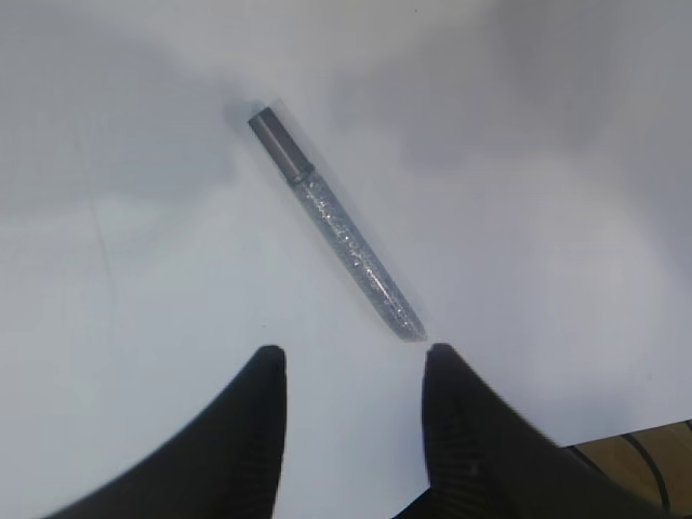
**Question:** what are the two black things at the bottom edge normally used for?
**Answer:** They are gripper fingers, used to grasp and hold objects.

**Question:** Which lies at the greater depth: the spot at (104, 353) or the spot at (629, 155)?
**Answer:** The spot at (629, 155)

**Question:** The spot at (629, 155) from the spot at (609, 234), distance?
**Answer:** 4.1 cm

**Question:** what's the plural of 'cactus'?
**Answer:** Cacti or cactuses

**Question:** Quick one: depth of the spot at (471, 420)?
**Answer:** 8.6 cm

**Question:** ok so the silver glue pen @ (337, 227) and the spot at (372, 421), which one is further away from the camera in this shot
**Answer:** The spot at (372, 421)

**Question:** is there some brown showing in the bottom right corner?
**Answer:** Yes, a brown patch shows in the bottom right corner.

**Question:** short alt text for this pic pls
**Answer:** Glittery grey pen-like tube on white surface

